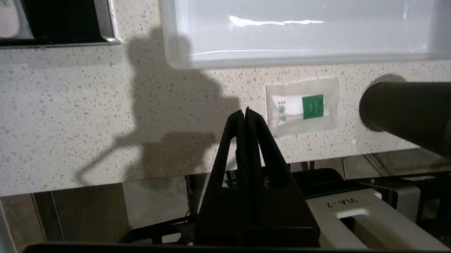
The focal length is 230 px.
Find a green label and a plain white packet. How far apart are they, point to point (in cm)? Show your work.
Green label: pixel (312, 102), depth ≈ 28.7 cm
Plain white packet: pixel (289, 124), depth ≈ 28.8 cm
Offset in the image plane ≈ 4.0 cm
Depth offset = 28.8 − 28.7 = 0.1 cm
Total distance = √(offset in the image plane² + depth offset²) = √(4.0² + 0.1²) = 4.0 cm
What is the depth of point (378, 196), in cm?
44.3
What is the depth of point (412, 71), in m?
0.320
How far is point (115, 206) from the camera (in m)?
1.106
